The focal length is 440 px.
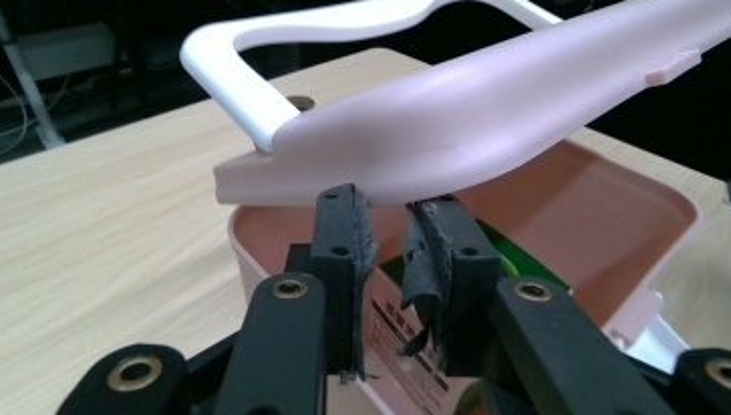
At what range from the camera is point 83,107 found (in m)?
1.707

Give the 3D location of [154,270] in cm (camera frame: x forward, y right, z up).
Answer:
(34.4, -17.0, -5.1)

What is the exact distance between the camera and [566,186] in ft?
0.978

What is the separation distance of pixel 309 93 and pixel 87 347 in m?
0.417

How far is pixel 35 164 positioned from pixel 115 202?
4.90 inches

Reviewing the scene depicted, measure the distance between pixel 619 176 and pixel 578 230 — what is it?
0.048m

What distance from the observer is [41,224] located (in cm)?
37.5

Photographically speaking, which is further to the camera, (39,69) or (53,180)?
(39,69)

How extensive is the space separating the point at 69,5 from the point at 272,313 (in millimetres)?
1965

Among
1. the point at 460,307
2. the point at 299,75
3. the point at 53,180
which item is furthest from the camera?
the point at 299,75

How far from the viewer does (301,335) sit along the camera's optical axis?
6.1 centimetres

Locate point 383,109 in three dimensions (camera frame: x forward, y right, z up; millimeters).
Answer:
(104, 4, 23)

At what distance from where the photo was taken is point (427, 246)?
0.094 m

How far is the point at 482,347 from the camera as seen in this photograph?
81mm

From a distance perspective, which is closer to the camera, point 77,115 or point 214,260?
point 214,260

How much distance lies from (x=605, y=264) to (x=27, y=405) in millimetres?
376

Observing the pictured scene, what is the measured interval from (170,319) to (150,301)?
0.025 m

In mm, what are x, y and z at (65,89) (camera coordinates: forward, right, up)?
(1608, -1146, 450)

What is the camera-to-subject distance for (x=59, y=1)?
1508 mm

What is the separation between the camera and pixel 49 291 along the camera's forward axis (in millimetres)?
323

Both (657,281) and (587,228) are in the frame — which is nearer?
(587,228)

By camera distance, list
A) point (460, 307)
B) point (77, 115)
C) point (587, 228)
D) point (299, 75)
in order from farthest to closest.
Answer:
point (77, 115), point (299, 75), point (587, 228), point (460, 307)

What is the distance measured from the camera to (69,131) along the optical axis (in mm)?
1571
